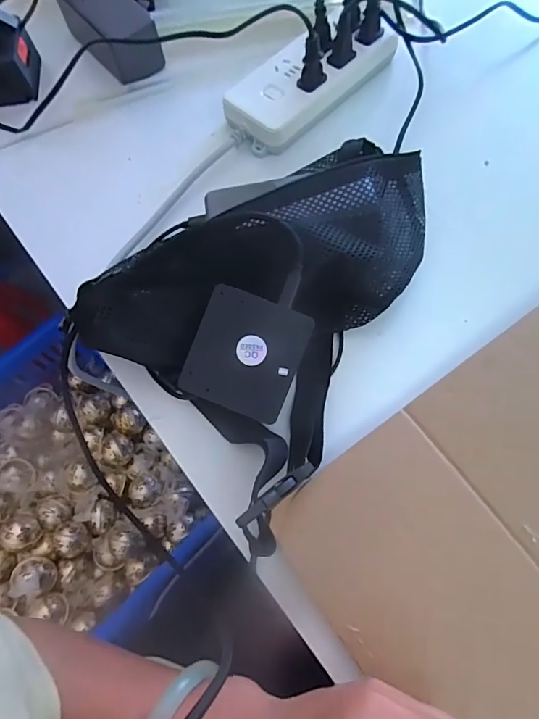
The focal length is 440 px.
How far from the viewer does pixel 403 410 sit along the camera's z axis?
32.1 centimetres

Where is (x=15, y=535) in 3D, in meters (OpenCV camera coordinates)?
(-0.390, 0.270, 0.680)

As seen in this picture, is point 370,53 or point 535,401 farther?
point 370,53

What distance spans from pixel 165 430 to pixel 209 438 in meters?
0.034

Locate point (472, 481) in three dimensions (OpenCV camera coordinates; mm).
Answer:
(138, 83, 300)

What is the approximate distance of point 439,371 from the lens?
1.089 feet

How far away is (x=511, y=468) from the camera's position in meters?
0.301

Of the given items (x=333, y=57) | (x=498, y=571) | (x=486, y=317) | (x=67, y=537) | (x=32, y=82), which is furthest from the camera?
(x=67, y=537)

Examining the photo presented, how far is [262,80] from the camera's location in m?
0.435

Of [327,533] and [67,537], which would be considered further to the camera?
[67,537]

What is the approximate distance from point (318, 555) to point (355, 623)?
4.3cm

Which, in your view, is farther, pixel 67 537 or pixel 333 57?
pixel 67 537

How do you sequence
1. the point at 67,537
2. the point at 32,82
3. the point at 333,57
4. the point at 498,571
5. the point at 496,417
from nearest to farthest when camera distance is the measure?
the point at 498,571
the point at 496,417
the point at 333,57
the point at 32,82
the point at 67,537

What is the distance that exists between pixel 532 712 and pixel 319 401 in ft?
0.713

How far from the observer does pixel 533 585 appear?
27.6cm

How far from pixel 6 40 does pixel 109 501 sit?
646 millimetres

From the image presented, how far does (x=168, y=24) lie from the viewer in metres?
0.492

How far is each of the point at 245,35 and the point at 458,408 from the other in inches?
18.98

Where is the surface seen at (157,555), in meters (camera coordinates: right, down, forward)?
(-0.184, 0.323, 0.728)

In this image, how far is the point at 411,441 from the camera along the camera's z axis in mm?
312

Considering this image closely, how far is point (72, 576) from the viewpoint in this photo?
0.701m

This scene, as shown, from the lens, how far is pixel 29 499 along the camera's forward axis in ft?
2.467

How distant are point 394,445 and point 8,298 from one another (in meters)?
0.870
